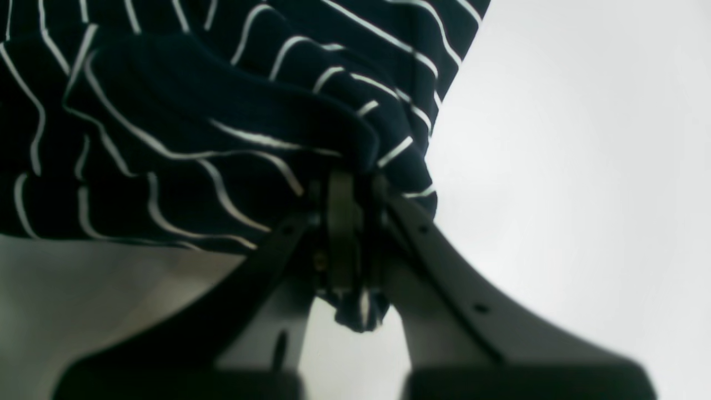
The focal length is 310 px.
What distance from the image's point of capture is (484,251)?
217mm

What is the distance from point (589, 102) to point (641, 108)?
5.5 centimetres

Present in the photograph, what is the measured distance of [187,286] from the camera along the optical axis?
6.63 inches

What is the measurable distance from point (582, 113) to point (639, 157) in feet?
0.21

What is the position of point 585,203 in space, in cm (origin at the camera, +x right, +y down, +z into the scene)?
(17.9, 0.2, 23.8)

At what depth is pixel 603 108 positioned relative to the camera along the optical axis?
9.89 inches

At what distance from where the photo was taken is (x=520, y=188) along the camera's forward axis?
0.23 metres

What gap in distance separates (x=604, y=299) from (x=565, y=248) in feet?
0.17

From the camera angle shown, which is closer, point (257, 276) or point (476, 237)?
point (257, 276)

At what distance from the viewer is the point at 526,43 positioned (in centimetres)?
24.3

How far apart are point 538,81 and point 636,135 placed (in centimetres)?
10.1

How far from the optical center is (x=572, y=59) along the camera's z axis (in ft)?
0.82

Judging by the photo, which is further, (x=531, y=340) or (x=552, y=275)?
(x=552, y=275)

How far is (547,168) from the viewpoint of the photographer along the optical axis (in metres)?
0.23

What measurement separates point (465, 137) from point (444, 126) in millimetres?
19

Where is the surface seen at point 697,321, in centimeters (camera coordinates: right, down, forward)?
(28.3, 10.0, 24.7)

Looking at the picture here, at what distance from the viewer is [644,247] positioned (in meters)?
0.24

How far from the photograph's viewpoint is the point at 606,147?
247 millimetres

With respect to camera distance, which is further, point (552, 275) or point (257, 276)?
point (552, 275)

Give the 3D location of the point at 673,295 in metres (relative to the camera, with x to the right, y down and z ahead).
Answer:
(0.260, 0.078, 0.245)

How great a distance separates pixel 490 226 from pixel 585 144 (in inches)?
4.38
